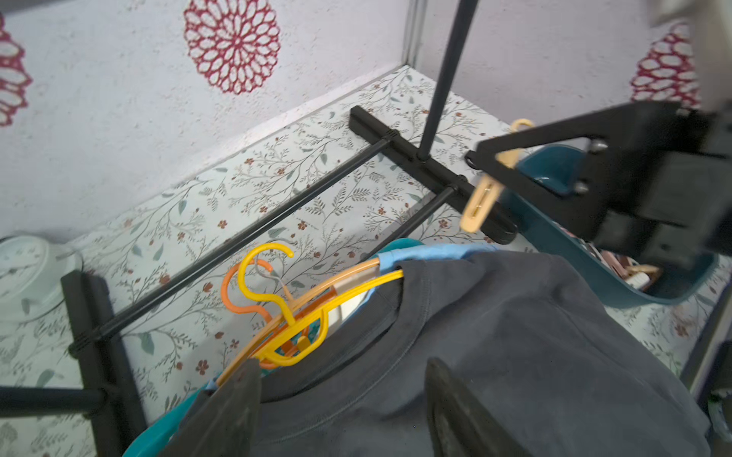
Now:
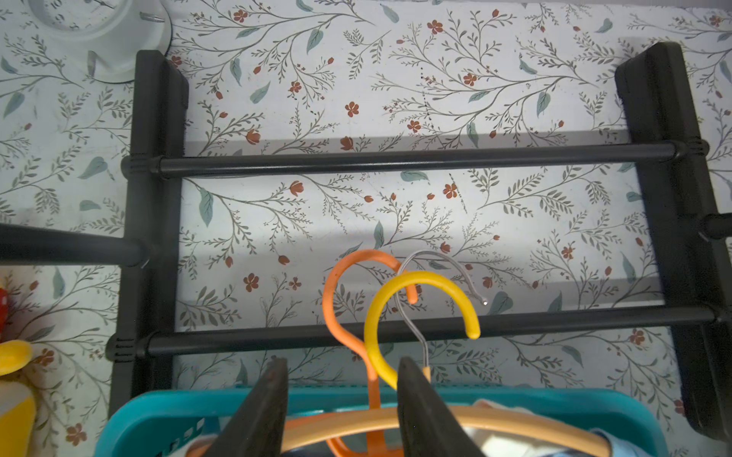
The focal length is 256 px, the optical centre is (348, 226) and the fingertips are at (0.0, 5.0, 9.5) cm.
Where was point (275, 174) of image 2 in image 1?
[189, 285]
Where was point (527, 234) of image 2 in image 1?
[356, 217]
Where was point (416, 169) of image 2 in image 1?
[274, 226]
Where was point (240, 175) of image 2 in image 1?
[163, 303]
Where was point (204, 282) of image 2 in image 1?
[166, 394]
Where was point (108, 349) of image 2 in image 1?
out of view
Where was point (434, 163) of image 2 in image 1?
[280, 216]
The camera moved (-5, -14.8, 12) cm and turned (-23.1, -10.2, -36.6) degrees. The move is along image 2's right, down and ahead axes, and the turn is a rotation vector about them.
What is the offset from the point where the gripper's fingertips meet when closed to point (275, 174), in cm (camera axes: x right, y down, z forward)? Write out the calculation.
Same point in image 1: (189, 285)
Lens distortion: small, but non-square pixels can throw off triangulation
Estimated depth ≈ 26.2 cm
Right of the camera ≈ -7.4 cm
Down from the camera ≈ -5.0 cm
From the fingertips = (right, down, depth) - fingertips = (-7.4, -5.0, 26.2) - (0.0, 5.0, 9.5) = (-7.4, -10.0, 16.7) cm
Is that point where the fingertips would close? no
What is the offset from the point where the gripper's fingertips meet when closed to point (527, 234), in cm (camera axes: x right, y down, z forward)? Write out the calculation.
Same point in image 1: (356, 217)
Lens distortion: small
With the camera's turn undone = (356, 217) rotated by (23.1, 10.2, 36.6) degrees = (442, 135)
Shift in y = 135 - 234 = -99 px
Pixels from centre = 135 - 226 = -91 px
Depth = (focal length * move down - pixels from centre * move ahead) / shift = (256 * (-14.8) - (-91) * 12) / (-99) = (-3788.8 - (-1092)) / (-99) = -2696.8 / (-99) = 27.2 cm
Right of the camera = (x - centre x) * depth / focal length = (527 - 348) * 27.2 / 256 = 19.0 cm
Down from the camera = (y - centre y) * depth / focal length = (234 - 226) * 27.2 / 256 = 0.8 cm
From the fingertips = (right, down, depth) - fingertips = (19.0, 0.8, 27.2) - (0.0, 5.0, 9.5) = (19.0, -4.2, 17.7) cm
Is that point where the fingertips would close? no
